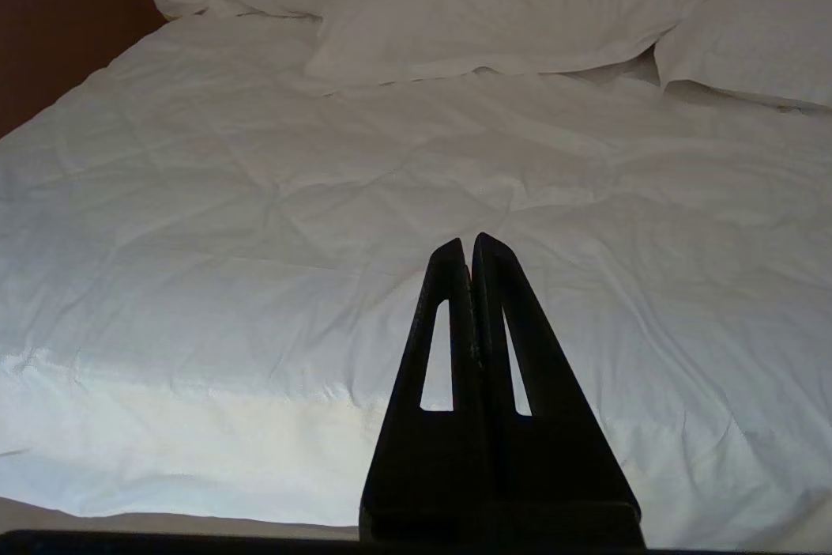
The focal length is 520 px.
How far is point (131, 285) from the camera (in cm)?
57.1
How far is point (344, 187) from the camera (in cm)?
69.0
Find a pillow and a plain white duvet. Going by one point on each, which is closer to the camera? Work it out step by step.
Pillow: pixel (403, 32), depth ≈ 91.3 cm
Plain white duvet: pixel (175, 247), depth ≈ 60.8 cm
Depths: 60.8 < 91.3
Closer to the camera: plain white duvet
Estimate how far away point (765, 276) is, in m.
0.56
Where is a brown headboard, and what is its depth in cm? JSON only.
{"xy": [13, 39], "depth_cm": 158.0}
